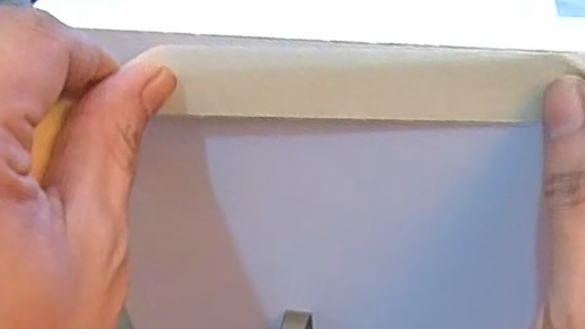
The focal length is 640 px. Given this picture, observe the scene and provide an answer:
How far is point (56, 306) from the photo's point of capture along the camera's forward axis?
0.447 feet

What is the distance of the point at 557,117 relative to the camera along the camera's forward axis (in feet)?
0.59

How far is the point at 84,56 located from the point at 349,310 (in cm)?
16.5

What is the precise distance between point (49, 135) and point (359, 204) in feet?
0.38

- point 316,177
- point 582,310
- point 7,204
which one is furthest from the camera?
point 316,177

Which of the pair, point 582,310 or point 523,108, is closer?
point 582,310

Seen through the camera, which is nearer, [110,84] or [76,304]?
[76,304]

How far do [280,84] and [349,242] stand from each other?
0.09 m

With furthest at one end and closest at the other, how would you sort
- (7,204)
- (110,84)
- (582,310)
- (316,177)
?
(316,177), (110,84), (582,310), (7,204)

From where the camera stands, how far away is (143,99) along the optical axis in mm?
191

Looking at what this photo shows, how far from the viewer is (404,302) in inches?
10.67

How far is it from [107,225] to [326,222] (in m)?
0.11

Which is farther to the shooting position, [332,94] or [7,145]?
[332,94]

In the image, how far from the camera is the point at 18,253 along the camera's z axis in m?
0.13

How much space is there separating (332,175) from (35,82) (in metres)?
0.12

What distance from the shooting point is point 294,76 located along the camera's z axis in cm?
19.9

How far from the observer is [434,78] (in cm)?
19.2

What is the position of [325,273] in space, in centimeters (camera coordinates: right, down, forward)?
(1.4, 4.6, 27.1)

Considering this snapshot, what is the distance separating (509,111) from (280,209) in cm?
9.9

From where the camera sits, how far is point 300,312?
0.920ft

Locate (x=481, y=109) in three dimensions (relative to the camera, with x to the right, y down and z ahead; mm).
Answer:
(59, -17, 195)

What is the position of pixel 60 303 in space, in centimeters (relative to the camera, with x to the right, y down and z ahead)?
(-4.8, 2.9, 13.8)

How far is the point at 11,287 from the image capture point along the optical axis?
0.13m
